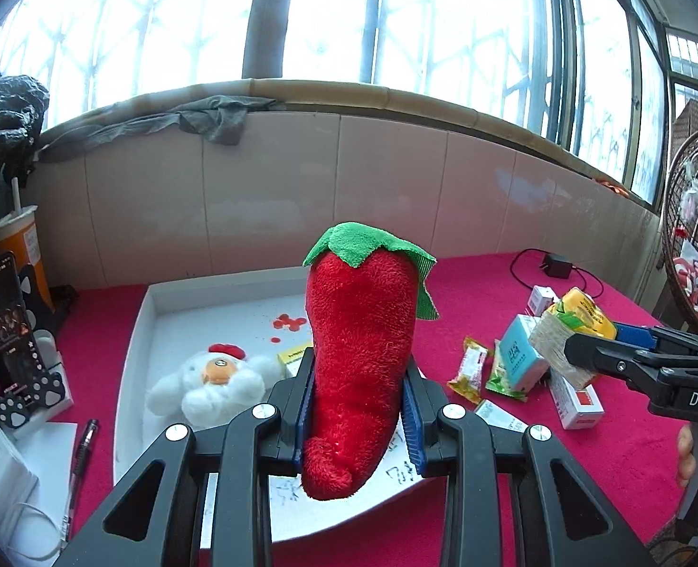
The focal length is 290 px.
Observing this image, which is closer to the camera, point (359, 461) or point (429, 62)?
point (359, 461)

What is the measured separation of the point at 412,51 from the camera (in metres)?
0.55

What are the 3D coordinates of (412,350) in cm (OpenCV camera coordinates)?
(7.4, 7.8, 33.0)

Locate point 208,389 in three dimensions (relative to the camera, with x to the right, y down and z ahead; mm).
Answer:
(-100, 74, 180)

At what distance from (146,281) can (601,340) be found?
1.783ft

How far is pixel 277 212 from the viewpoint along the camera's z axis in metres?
0.42

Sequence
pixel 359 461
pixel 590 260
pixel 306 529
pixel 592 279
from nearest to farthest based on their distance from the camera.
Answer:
pixel 359 461 < pixel 306 529 < pixel 592 279 < pixel 590 260

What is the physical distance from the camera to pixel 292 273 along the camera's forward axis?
1.306 feet

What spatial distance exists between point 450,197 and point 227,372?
19.03 inches

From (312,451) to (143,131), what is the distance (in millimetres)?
433

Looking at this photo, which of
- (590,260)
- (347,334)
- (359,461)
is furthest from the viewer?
(590,260)

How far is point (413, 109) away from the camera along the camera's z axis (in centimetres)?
44.7

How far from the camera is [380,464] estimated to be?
0.656ft

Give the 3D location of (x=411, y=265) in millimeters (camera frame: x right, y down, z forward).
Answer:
(25, -7, 113)

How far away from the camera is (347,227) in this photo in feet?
0.39

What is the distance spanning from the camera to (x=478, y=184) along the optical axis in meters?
0.52

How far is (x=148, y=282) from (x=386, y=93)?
0.49 metres

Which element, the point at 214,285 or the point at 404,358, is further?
the point at 214,285

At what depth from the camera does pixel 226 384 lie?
0.19m

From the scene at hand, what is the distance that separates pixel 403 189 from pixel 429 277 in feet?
0.52

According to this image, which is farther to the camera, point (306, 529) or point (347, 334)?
point (306, 529)

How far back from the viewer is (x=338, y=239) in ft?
0.37

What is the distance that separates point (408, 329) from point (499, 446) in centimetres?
5.3
